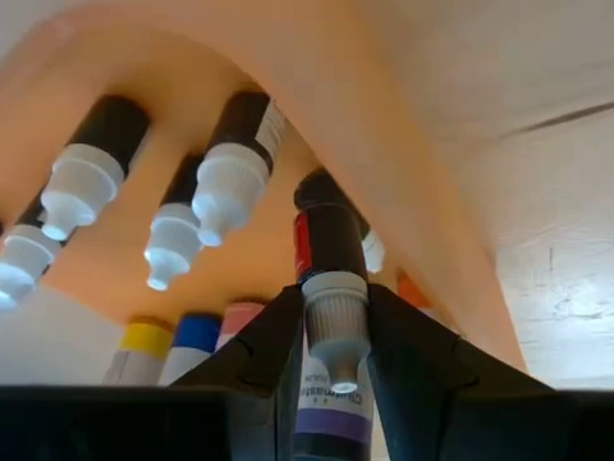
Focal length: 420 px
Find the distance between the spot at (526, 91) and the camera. 11.2 centimetres or so.
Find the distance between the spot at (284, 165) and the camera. 14.5 centimetres or so.
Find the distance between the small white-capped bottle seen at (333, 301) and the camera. 9.2 centimetres or so.
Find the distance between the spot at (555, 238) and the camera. 15.6 centimetres or so.
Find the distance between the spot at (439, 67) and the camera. 11.0 centimetres or so.
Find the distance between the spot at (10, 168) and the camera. 16.7 centimetres or so.
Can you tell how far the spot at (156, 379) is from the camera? Depth: 24.4 centimetres.
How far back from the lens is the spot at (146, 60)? Estimated at 12.1 centimetres.
